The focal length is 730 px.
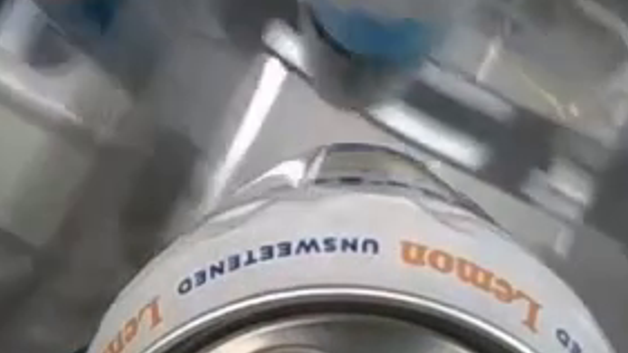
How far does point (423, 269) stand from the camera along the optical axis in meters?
0.07

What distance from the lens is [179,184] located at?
12.09 inches

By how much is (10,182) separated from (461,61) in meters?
0.20

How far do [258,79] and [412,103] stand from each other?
66 millimetres

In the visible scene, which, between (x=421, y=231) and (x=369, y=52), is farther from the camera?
(x=369, y=52)

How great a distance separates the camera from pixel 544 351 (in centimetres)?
6.6

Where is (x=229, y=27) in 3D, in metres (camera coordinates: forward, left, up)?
(0.314, 0.037, 0.062)

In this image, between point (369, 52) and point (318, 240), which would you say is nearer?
point (318, 240)

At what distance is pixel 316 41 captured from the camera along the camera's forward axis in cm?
31.5

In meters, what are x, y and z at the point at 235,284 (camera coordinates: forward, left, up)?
(0.065, 0.007, -0.010)

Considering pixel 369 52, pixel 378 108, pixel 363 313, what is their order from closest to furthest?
pixel 363 313 < pixel 369 52 < pixel 378 108

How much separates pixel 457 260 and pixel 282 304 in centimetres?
1.8

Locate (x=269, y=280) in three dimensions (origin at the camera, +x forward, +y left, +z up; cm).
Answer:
(6.4, 0.4, -0.9)

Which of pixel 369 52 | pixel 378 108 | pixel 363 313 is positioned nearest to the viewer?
pixel 363 313

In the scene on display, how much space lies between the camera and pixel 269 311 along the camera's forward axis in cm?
6.3

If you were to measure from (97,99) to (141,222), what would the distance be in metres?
0.06

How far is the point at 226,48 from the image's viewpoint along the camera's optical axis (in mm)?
313

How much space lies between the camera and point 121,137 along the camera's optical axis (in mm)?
307

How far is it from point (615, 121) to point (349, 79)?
114 mm

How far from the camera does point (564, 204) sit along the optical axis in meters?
0.32

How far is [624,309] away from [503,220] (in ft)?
0.21

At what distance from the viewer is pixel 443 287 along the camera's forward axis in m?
0.07

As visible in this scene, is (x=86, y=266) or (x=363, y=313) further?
(x=86, y=266)
